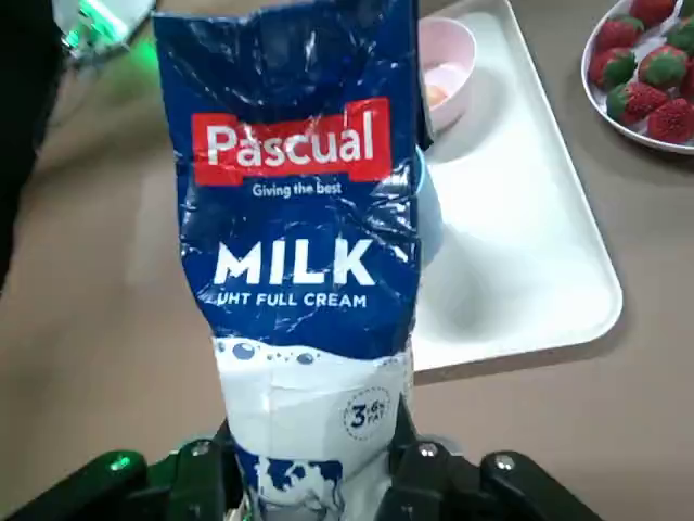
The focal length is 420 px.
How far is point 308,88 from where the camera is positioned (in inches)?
3.57

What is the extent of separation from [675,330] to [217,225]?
31.2 cm

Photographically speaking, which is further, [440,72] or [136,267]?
[136,267]

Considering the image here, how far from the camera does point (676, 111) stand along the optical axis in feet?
1.002

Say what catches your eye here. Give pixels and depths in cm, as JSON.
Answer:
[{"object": "milk carton", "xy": [304, 216], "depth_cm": 9.7}]

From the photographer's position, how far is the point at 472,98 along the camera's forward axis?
16.12 inches

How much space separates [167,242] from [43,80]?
0.584m

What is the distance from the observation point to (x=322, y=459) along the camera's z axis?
0.102m

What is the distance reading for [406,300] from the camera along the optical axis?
0.095 meters

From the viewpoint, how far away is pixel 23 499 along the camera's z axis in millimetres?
478

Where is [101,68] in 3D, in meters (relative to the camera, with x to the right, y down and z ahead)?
(-0.482, -0.377, 0.813)

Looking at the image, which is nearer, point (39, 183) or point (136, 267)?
point (136, 267)

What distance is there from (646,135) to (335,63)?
330 millimetres

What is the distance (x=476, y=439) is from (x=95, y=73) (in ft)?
3.037

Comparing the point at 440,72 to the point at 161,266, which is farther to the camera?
the point at 161,266

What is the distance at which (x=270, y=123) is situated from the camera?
95 millimetres

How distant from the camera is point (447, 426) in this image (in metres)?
0.317

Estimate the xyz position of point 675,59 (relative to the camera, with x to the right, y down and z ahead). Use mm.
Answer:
(243, -151, 311)
